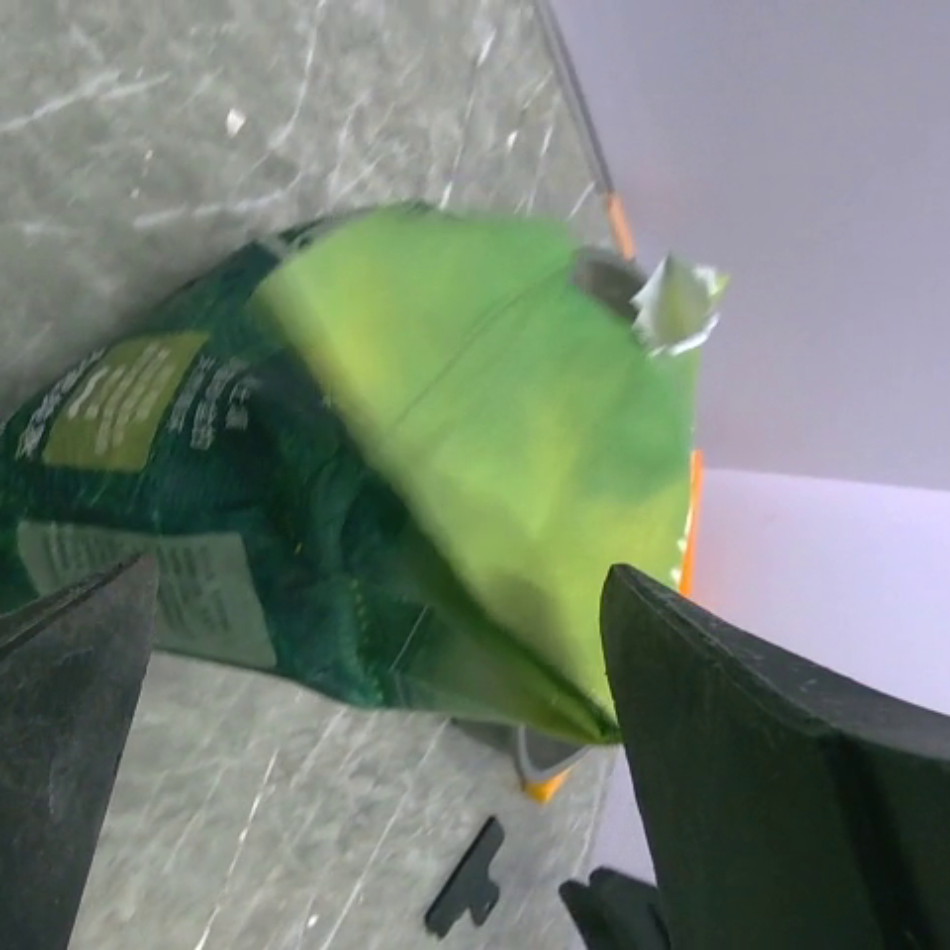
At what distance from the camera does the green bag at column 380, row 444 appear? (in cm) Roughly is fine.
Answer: 14 centimeters
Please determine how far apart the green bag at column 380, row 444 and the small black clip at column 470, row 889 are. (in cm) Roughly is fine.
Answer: 51 centimeters
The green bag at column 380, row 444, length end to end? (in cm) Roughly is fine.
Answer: 19 centimeters
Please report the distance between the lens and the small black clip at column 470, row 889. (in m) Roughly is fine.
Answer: 0.56 meters
